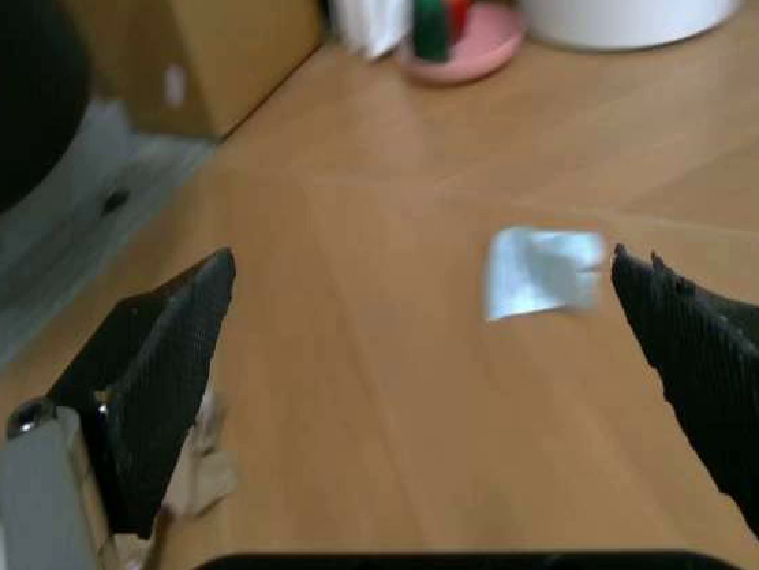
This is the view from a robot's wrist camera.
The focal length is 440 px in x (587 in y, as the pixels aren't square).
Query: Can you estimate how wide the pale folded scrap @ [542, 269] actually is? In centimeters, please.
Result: 10.3
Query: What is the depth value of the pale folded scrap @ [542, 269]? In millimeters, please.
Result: 410
